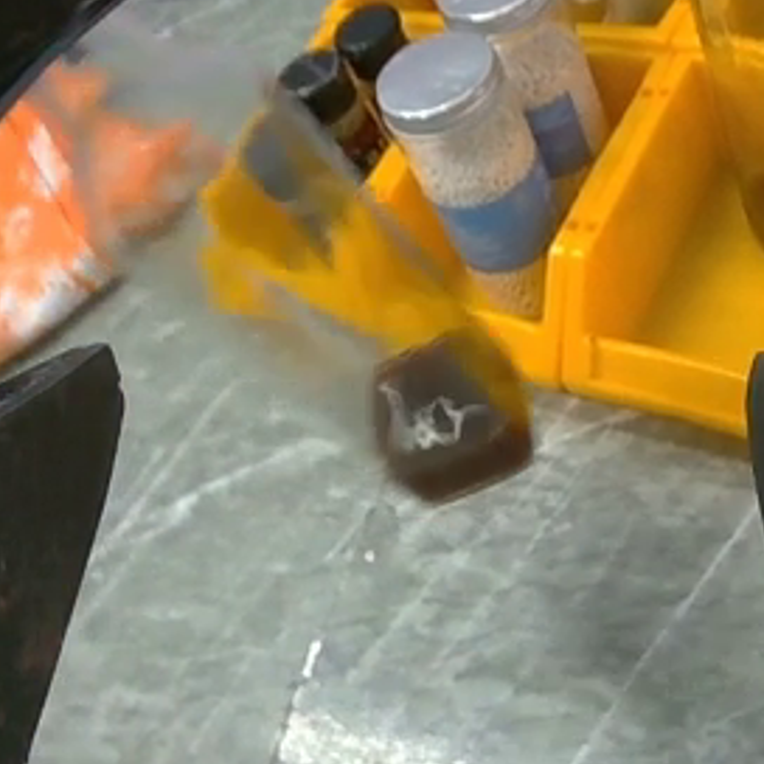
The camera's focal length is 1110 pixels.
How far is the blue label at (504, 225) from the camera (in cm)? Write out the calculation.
Real span ~ 5.1 cm
Opposite edges: (457, 247), (551, 204)
Span in pixels = sqrt((551 - 457)**2 + (247 - 204)**2) = 103 px
Depth = focal length * real span / span in pixels = 1110 * 5.1 / 103 = 55.0 cm
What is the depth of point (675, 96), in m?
0.544
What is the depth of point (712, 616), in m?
0.449
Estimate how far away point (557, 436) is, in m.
0.531
